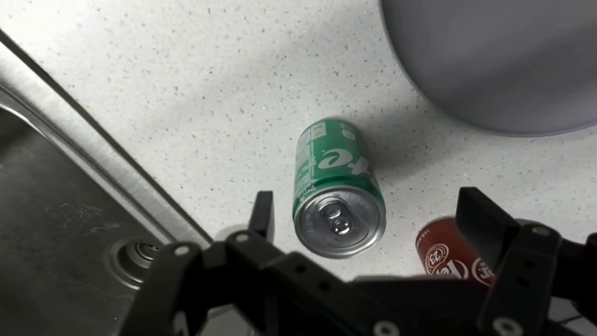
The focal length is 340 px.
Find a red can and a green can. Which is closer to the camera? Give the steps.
Red can: pixel (448, 257), depth: about 28.9 cm
Green can: pixel (338, 206), depth: about 19.4 cm
Comparison: 19.4 < 28.9
Closer to the camera: green can
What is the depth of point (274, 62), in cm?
25.6
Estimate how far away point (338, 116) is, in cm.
27.8
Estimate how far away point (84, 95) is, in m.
0.27
